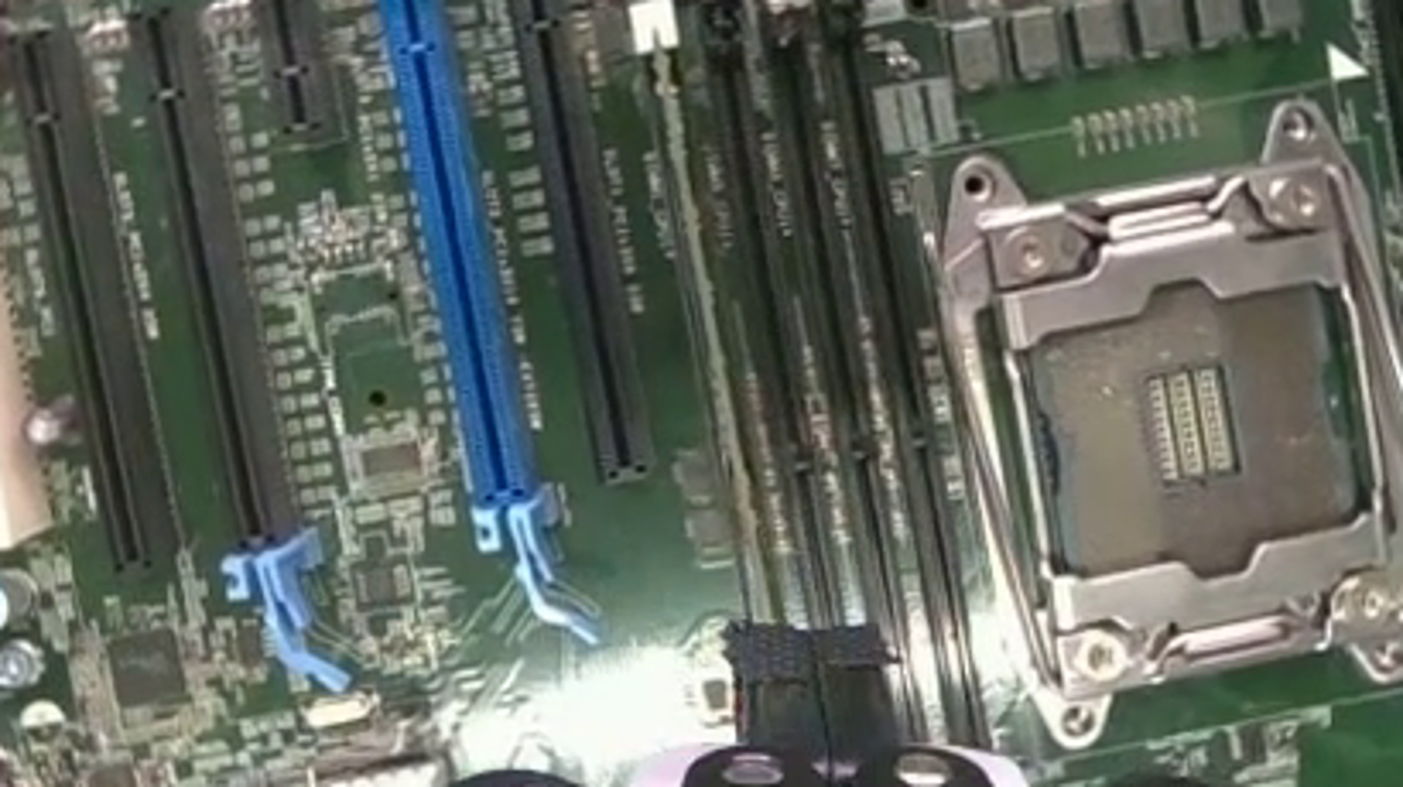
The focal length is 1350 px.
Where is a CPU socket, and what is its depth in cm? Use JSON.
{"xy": [1192, 426], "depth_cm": 23.0}
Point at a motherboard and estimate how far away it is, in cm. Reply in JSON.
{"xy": [881, 118], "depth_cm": 22.9}
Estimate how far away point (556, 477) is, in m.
0.229
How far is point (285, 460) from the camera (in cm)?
22.8
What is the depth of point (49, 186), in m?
0.216
